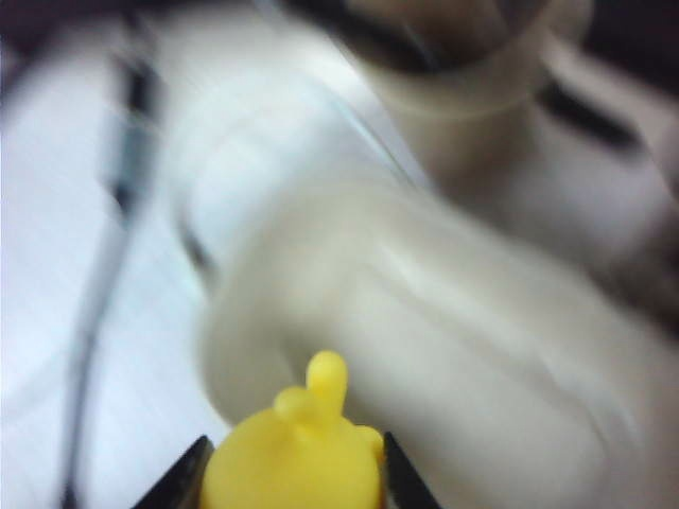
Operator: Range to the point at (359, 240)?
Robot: 0.232 m
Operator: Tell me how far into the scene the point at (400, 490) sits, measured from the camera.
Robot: 0.081 m
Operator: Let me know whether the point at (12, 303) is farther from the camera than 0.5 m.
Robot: no
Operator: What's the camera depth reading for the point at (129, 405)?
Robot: 0.250 m
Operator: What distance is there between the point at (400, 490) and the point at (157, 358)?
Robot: 0.203 m
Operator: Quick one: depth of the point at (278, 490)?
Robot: 0.077 m
